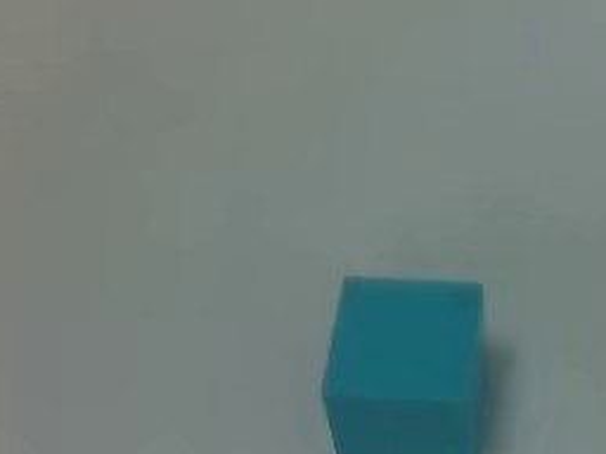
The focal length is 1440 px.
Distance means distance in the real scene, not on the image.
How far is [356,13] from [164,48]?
71 mm

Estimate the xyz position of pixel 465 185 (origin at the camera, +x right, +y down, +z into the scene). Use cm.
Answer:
(5.4, -1.4, 47.8)

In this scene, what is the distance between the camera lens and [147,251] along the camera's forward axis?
0.472 metres

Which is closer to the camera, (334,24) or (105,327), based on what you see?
(105,327)

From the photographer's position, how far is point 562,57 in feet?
1.685

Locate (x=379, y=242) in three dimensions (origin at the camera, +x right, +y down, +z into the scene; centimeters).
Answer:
(2.5, 0.5, 46.6)

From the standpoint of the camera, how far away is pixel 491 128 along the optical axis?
0.494 m

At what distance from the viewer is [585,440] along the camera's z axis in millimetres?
407

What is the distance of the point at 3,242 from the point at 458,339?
16.9cm

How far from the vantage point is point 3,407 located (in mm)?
437

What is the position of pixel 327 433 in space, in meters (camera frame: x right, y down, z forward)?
(0.007, 0.060, 0.419)

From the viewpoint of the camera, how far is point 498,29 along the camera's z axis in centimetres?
52.7

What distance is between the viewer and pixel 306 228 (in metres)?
0.472

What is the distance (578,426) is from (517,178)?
0.330 ft

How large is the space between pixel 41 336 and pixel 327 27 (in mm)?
162

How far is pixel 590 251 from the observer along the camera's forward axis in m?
0.453

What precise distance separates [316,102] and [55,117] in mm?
91

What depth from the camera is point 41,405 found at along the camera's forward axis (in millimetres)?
436

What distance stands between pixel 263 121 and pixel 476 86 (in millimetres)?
76
